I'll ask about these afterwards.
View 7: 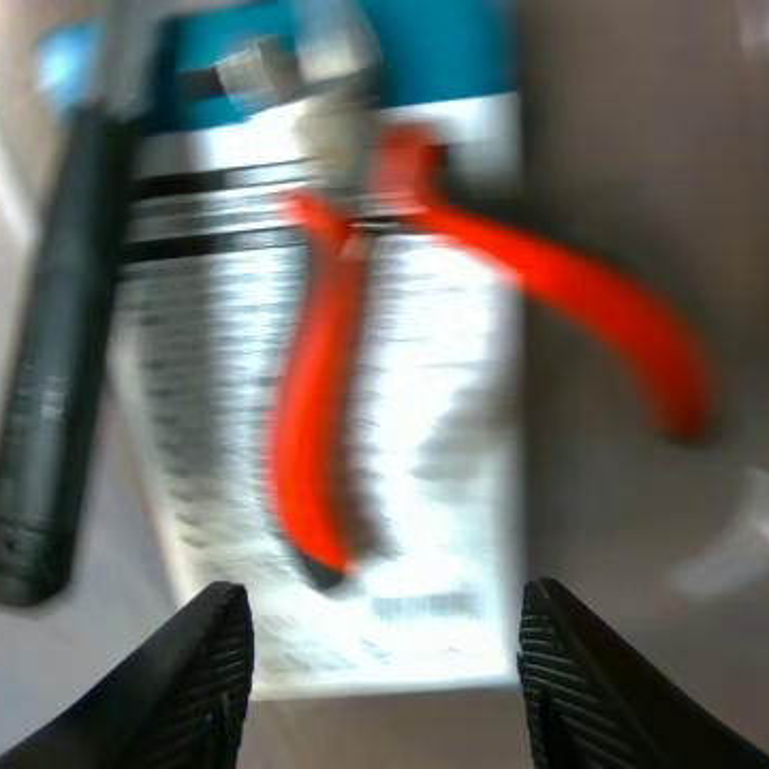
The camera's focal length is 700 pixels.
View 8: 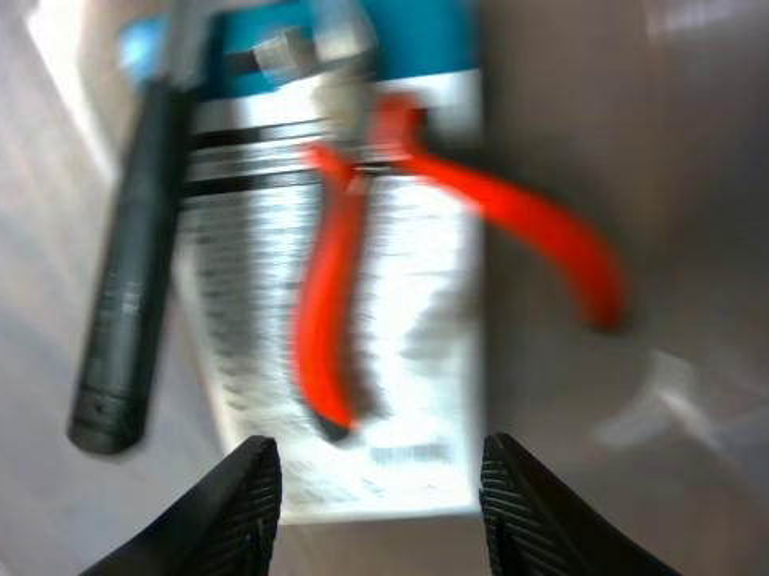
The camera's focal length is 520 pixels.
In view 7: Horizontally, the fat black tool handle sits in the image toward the left.
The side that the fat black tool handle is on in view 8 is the left.
